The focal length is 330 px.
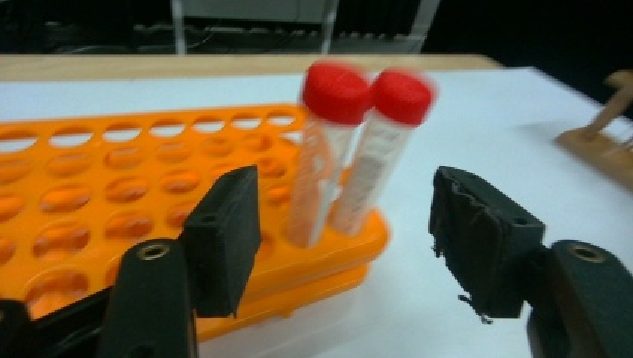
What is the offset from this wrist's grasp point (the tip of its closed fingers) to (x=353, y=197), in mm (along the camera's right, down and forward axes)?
(6, 0, 22)

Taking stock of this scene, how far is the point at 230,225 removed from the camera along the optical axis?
0.076 m

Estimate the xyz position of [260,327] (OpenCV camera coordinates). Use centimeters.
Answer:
(-2.7, 7.2, 15.8)

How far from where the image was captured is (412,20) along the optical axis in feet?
7.808

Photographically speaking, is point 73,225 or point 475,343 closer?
point 73,225

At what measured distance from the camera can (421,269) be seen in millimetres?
201

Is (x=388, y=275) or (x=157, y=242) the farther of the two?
(x=388, y=275)

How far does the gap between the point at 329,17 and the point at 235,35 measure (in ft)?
2.129

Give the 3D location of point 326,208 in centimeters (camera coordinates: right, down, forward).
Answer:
(0.4, 1.1, 12.6)

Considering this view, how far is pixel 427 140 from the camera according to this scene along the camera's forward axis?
1.035 ft

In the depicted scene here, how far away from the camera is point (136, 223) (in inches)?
5.29

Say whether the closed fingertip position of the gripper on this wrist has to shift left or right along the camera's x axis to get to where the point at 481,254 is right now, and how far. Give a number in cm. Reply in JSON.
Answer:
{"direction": "right", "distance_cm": 2.9}

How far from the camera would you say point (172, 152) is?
0.553 feet

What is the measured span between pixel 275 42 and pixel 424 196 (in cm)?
198.1

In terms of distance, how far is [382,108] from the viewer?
0.105 metres

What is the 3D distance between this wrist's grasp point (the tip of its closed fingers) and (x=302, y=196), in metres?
0.017

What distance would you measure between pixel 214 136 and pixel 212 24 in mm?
2031

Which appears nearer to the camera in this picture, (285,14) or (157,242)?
(157,242)

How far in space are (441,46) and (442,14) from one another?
128 millimetres

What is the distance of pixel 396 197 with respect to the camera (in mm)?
247

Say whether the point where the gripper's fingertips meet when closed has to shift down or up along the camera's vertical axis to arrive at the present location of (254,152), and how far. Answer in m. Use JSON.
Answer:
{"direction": "up", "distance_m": 0.022}

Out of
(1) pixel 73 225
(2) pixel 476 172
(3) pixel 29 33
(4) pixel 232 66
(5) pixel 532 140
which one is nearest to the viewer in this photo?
(1) pixel 73 225

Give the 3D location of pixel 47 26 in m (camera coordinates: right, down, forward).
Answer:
(-1.288, -0.735, 1.537)

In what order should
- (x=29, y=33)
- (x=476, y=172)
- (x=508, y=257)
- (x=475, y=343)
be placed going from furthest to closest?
(x=29, y=33) > (x=476, y=172) > (x=475, y=343) > (x=508, y=257)

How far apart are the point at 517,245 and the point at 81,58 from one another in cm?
42.8

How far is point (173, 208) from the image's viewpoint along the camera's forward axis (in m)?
0.142
